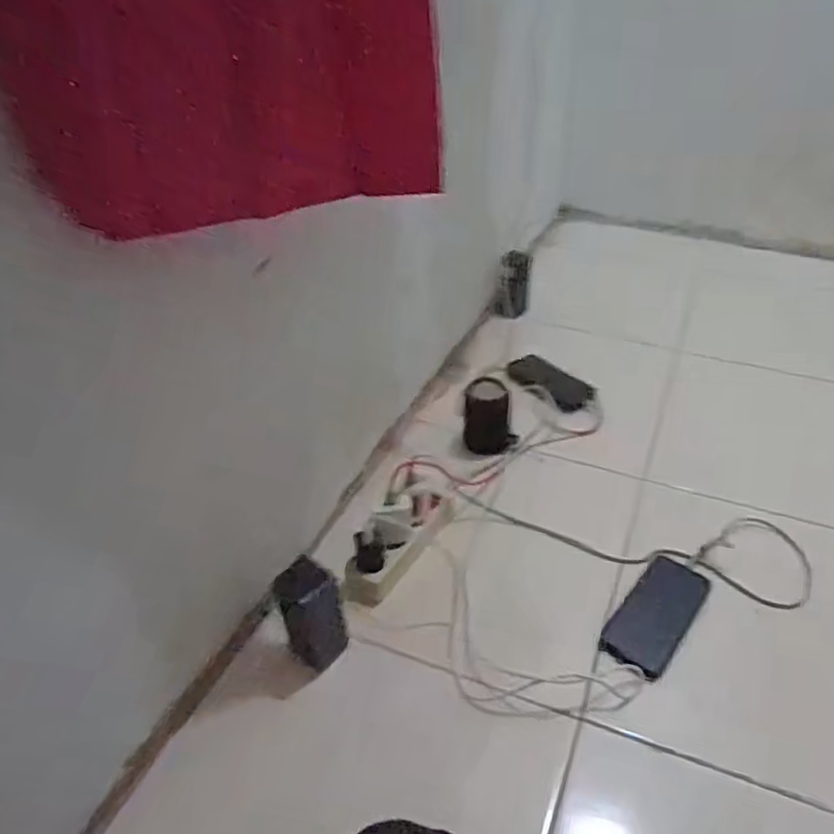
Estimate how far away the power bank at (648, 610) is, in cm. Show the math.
Edge pixels: (684, 564), (625, 664)
True span ~ 14.2 cm
Span in the image = sqrt((684 - 625)**2 + (664 - 564)**2) = 116 px
Focal length ~ 640 px
Distance from the camera = focal length * true span / span in the image = 640 * 14.2 / 116 = 78.3 cm
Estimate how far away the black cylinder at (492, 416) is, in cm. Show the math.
Edge pixels: (488, 375), (488, 456)
True span ~ 12.3 cm
Span in the image = 456 - 375 = 81 px
Distance from the camera = focal length * true span / span in the image = 640 * 12.3 / 81 = 97.2 cm
